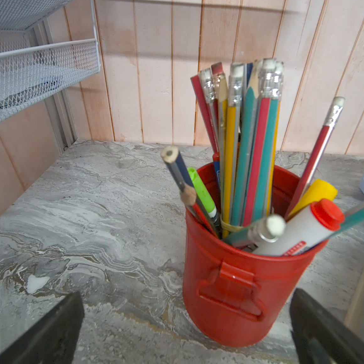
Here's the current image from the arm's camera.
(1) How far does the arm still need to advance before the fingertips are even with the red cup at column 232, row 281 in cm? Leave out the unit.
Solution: 2.0
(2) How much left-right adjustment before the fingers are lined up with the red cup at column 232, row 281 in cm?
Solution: right by 2.6
